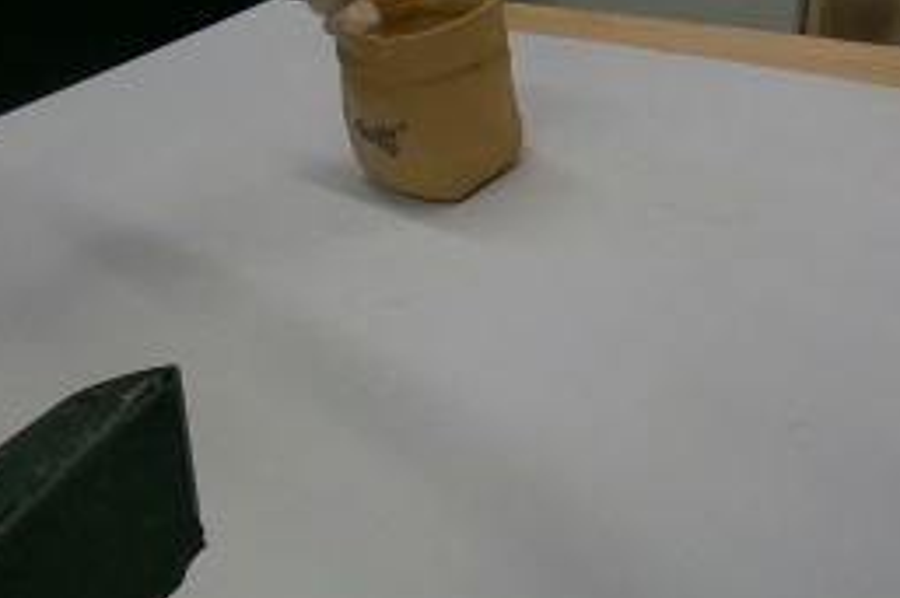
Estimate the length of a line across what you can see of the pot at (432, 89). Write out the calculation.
Physical size ≈ 7.6 cm
Edge pixels: (340, 88), (507, 34)
Size in pixels = √((507 - 340)² + (88 - 34)²) = 176 px
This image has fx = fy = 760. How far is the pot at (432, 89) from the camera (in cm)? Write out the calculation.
Distance = focal length × physical size / size in pixels = 760 × 7.6 / 176 = 32.8 cm
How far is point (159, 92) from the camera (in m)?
0.536
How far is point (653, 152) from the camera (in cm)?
35.3
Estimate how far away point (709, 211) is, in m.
0.309
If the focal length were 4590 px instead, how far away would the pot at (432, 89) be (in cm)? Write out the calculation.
Distance = focal length × physical size / size in pixels = 4590 × 7.6 / 176 = 198.2 cm
